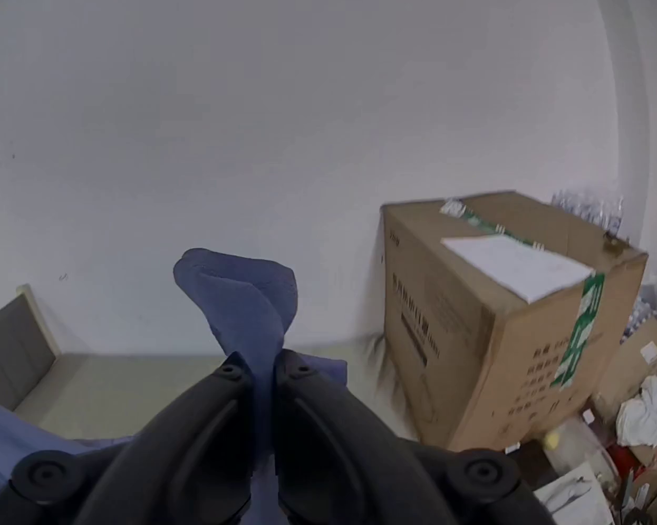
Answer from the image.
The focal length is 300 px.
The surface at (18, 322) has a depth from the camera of 76.9 cm.
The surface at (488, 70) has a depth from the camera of 81.6 cm.
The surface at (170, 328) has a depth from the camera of 103.2 cm.
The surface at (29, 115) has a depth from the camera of 60.0 cm.
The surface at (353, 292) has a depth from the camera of 107.5 cm.
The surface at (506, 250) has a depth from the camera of 59.8 cm.
